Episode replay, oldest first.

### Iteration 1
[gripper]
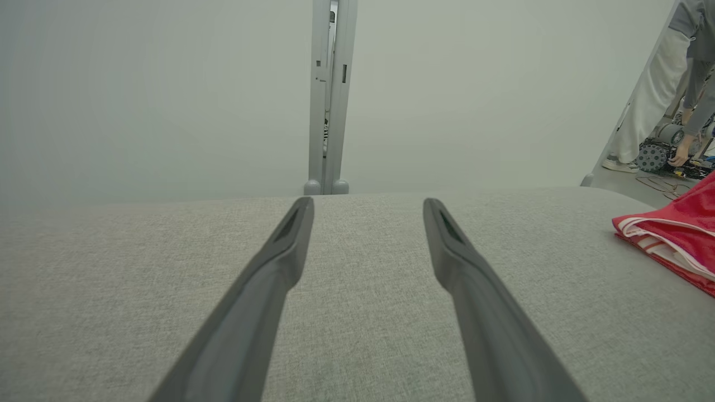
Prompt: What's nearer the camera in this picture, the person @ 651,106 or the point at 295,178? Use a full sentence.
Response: Looking at the person @ 651,106 and the point at 295,178, what sits nearer the lens is the point at 295,178.

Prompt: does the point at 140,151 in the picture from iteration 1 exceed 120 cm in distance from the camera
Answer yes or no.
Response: no

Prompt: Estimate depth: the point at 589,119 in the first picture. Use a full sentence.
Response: Seen from the camera, the point at 589,119 in the first picture lies at a depth of 83.2 cm.


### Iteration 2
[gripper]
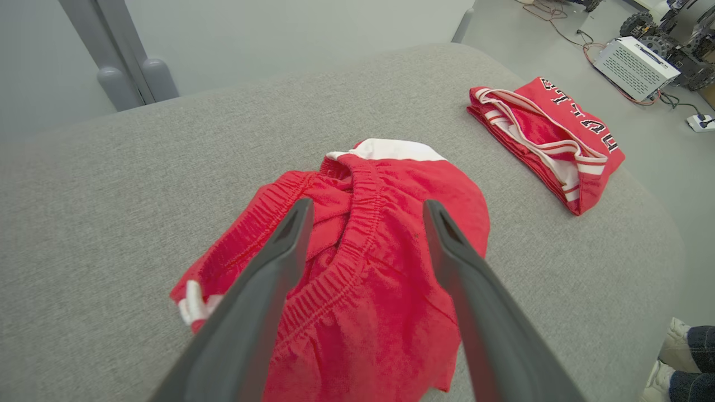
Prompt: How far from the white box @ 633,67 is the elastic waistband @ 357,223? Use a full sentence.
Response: The white box @ 633,67 lies at a distance from the elastic waistband @ 357,223 of about 193.9 cm.

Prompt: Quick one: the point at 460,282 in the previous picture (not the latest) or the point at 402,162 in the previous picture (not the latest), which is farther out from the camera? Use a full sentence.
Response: As for the point at 402,162 in the previous picture (not the latest) and the point at 460,282 in the previous picture (not the latest), the farther away is the point at 402,162 in the previous picture (not the latest).

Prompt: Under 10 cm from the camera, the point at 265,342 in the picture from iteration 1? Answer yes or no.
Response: yes

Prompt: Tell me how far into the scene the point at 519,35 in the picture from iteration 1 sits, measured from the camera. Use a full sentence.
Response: The camera sees the point at 519,35 in the picture from iteration 1 at a depth of 62.3 cm.

